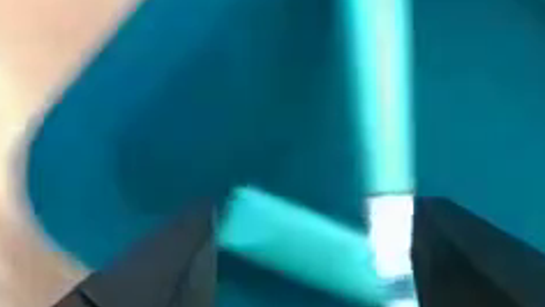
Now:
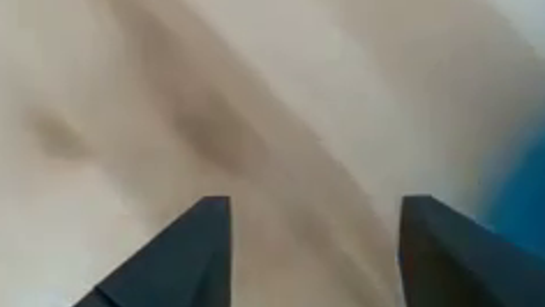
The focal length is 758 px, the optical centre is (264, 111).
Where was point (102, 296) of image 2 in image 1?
on the gripper
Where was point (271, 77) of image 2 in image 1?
out of view
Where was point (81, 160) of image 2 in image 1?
out of view
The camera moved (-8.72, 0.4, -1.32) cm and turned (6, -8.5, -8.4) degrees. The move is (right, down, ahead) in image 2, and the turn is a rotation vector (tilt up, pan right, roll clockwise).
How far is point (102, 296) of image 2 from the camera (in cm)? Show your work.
Same point in image 1: it moves with the camera, so can't triangulate
Estimated depth ≈ 7.3 cm
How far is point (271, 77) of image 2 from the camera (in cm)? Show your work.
Same point in image 1: out of view, so can't triangulate
Estimated depth ≈ 24.1 cm
